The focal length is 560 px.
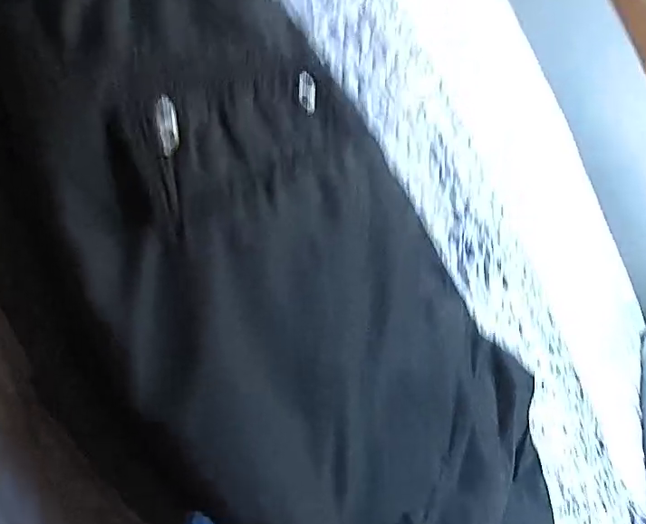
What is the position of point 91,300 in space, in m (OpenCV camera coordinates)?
(-0.055, 0.007, 0.125)

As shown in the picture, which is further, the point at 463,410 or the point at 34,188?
the point at 463,410

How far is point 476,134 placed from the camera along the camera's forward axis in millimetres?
623

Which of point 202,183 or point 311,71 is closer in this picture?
point 202,183

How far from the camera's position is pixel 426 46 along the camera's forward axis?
0.577m

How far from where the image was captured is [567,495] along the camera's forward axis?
0.492m

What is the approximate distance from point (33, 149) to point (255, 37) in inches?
4.33

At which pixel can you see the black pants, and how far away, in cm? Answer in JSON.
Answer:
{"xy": [265, 307], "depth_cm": 16.8}

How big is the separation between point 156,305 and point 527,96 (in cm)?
111.9

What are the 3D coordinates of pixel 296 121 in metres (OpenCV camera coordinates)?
(-0.010, -0.054, 0.208)

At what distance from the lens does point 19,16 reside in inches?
5.01

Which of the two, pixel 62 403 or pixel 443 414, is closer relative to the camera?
pixel 62 403

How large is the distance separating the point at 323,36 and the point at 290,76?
15.9 cm

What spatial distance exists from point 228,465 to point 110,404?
35mm

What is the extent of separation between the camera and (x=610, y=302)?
1139 millimetres

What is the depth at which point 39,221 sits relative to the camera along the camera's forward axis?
12.6cm

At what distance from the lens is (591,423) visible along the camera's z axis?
0.690 meters

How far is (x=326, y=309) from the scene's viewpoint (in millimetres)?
192
